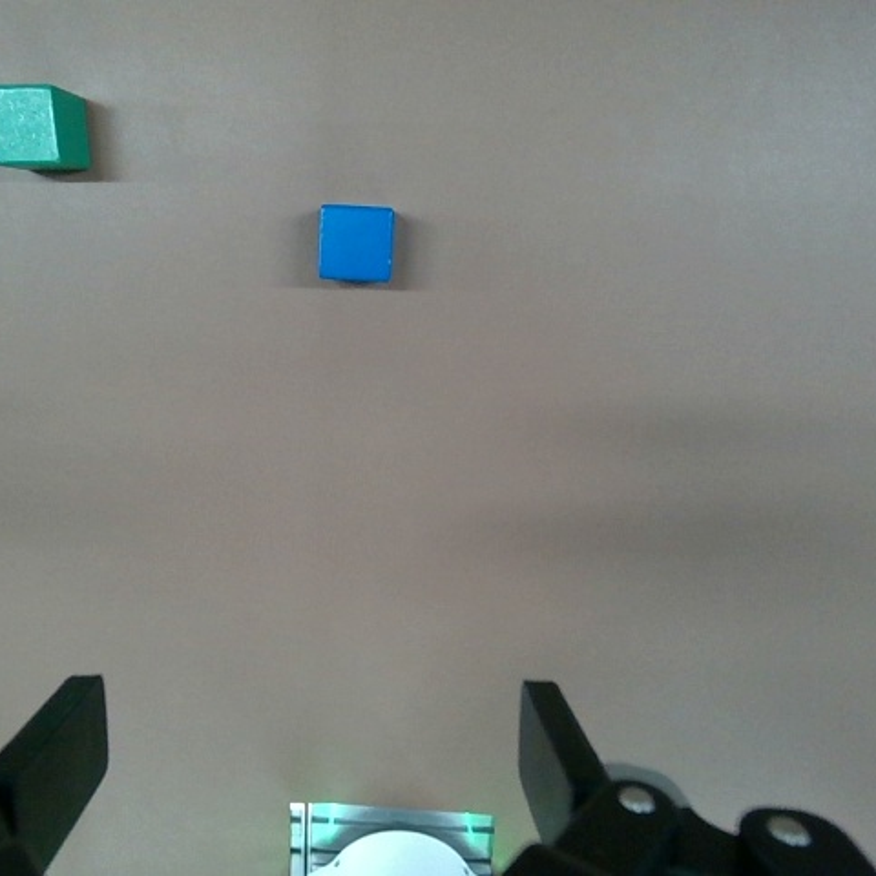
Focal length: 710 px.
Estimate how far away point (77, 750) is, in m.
0.135
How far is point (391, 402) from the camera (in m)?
0.558
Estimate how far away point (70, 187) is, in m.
0.521
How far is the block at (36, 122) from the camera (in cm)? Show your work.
Physical size ≈ 5.3 cm
Edge pixels: (36, 84), (36, 168)
Size in pixels = 168 - 84 = 84 px
Distance from the camera = focal length * physical size / size in pixels = 710 * 5.3 / 84 = 44.8 cm
